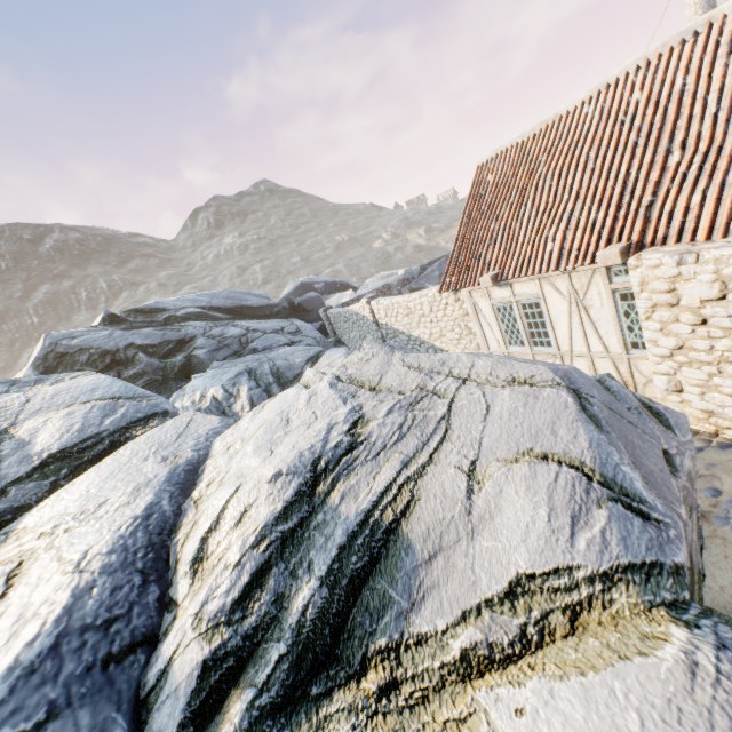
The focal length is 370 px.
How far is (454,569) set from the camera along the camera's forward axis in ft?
8.69

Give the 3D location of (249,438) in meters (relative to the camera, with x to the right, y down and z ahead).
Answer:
(-1.56, 0.97, 4.91)

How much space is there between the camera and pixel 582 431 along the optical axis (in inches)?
114

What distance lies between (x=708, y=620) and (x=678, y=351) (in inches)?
208

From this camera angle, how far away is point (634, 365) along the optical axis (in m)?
7.04

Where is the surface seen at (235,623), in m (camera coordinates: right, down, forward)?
(-1.02, 2.01, 2.85)

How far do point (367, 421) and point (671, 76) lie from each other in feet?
26.9

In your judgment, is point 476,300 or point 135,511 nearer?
point 135,511

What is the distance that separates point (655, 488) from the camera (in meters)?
2.42

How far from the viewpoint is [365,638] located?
264cm

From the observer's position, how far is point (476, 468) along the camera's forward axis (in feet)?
10.4

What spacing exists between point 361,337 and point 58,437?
43.6ft

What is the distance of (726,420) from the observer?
5.56 metres

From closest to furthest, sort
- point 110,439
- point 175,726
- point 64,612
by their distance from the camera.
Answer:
point 175,726, point 64,612, point 110,439

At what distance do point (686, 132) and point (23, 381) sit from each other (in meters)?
16.1

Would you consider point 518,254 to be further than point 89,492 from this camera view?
Yes

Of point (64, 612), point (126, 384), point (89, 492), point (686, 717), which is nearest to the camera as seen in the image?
point (686, 717)

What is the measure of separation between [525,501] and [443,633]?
106 centimetres

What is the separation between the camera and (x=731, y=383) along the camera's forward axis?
5.27 meters

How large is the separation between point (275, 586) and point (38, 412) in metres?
8.92

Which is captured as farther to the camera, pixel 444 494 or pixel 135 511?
pixel 135 511

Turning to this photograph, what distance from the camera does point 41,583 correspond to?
3602 mm

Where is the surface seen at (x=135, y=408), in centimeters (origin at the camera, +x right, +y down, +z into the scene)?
(-518, 96, 823)
